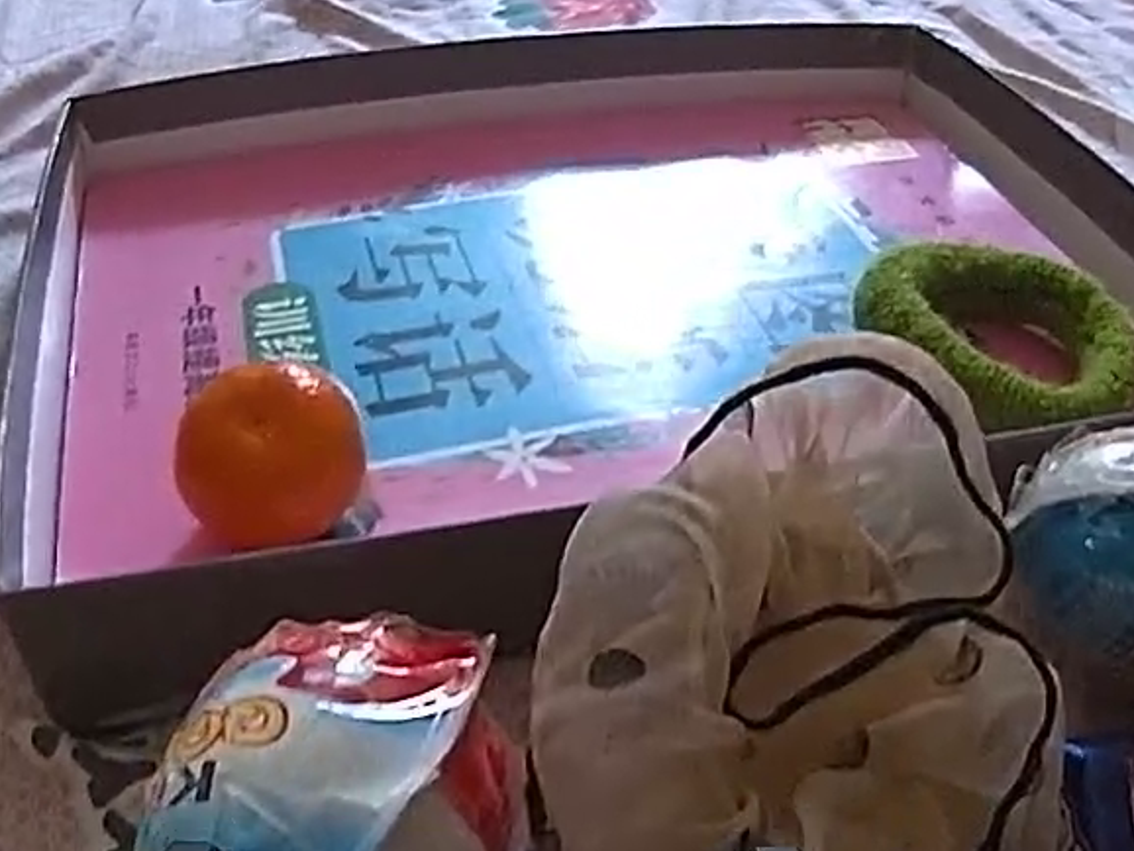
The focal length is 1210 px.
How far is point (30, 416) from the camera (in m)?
0.255
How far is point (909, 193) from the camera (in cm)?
36.1
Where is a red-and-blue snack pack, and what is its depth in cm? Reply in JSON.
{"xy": [330, 826], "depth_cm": 14.7}
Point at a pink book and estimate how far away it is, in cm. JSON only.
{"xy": [163, 316], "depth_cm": 31.4}
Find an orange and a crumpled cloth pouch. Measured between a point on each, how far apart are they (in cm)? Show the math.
Orange: pixel (271, 453), depth ~ 23.2 cm
Crumpled cloth pouch: pixel (791, 669), depth ~ 18.6 cm
Gap across the image ~ 9.7 cm
Depth gap = 23.2 - 18.6 = 4.6 cm
Distance = sqrt(gap across the image**2 + depth gap**2) = sqrt(9.7**2 + 4.6**2) = 10.7 cm
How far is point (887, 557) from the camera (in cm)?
19.0
